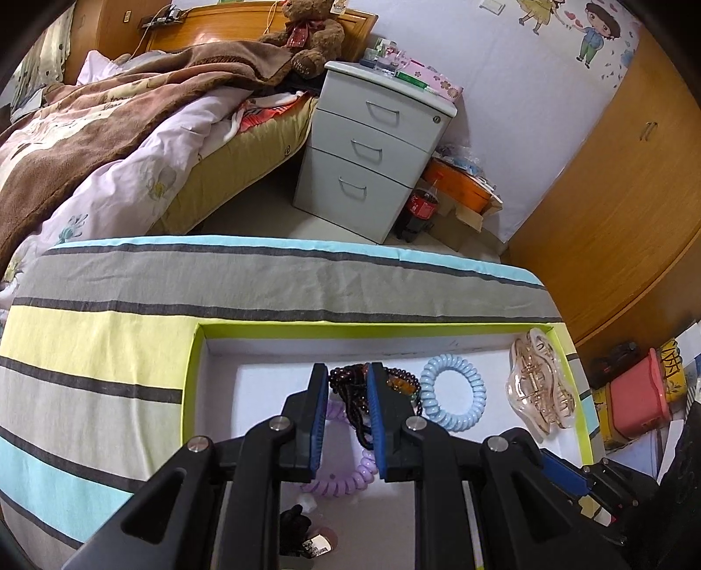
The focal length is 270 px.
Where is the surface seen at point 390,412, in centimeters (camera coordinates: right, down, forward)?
(1.5, 3.9, 8.8)

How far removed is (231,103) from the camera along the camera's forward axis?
487 millimetres

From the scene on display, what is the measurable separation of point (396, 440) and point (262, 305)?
0.379 ft

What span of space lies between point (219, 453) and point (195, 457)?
0.034 ft

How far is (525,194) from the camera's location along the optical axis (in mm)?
1033

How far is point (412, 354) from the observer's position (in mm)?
167

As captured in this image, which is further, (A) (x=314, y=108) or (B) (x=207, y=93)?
(A) (x=314, y=108)

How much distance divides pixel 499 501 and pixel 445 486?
0.016 meters

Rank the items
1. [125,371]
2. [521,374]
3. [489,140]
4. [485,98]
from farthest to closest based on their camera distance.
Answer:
[489,140], [485,98], [521,374], [125,371]

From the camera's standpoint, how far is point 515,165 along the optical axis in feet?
3.134

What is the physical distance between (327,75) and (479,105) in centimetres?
70.0

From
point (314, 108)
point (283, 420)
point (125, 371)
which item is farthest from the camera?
point (314, 108)

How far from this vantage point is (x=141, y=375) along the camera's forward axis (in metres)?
0.111

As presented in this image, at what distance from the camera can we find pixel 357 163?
791mm

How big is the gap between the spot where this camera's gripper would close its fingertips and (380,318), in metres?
0.062

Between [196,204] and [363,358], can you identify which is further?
[196,204]

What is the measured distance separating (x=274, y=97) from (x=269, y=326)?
82.2 cm

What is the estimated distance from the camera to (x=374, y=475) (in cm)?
12.0

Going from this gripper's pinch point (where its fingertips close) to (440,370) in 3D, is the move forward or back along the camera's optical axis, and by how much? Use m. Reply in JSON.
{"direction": "forward", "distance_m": 0.037}

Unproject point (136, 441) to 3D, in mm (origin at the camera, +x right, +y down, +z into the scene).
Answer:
(-106, 71, 92)

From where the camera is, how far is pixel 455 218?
1.018 m

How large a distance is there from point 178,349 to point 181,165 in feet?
1.263

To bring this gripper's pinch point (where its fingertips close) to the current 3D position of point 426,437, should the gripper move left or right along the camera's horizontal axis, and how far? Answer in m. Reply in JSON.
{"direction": "right", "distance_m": 0.024}

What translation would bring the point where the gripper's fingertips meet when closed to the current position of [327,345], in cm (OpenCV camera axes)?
(-1.0, -1.2, 1.0)

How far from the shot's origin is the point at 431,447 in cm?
6.8

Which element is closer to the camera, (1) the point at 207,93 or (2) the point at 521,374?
(2) the point at 521,374

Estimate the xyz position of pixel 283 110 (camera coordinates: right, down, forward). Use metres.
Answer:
(-0.185, -0.558, 0.626)
